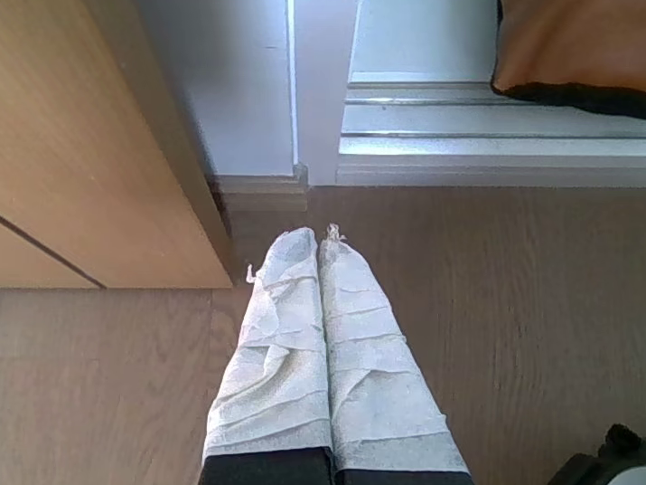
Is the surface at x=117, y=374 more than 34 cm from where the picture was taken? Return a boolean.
true
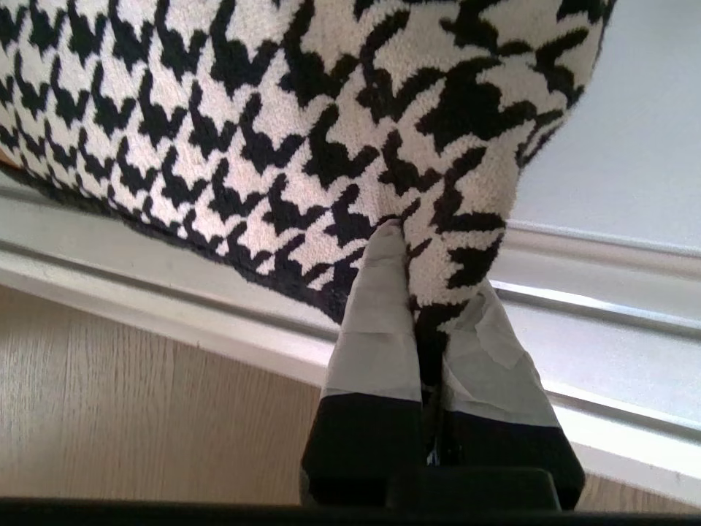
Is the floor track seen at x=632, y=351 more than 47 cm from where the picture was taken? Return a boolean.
false
